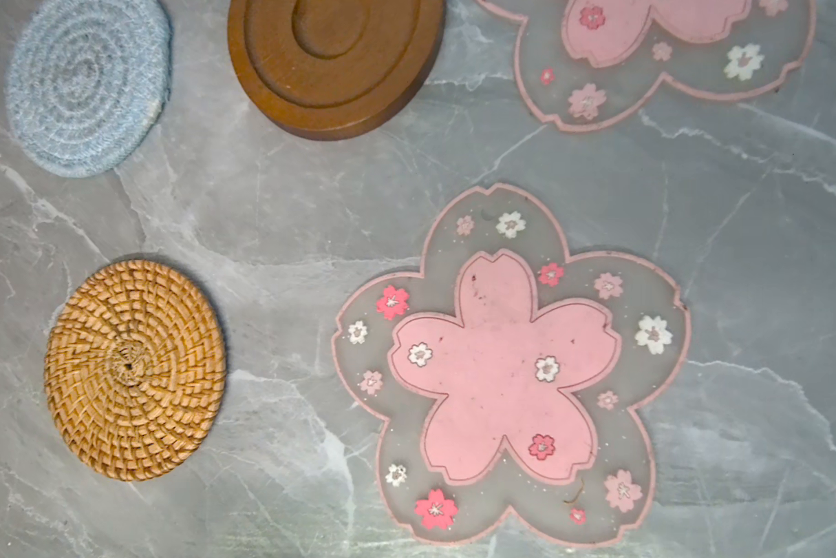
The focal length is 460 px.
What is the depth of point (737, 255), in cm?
19.4
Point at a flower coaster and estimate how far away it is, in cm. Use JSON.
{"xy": [508, 351], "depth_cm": 21.1}
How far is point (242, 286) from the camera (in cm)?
24.0
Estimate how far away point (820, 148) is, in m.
0.190
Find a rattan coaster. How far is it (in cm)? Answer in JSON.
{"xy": [137, 359], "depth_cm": 24.6}
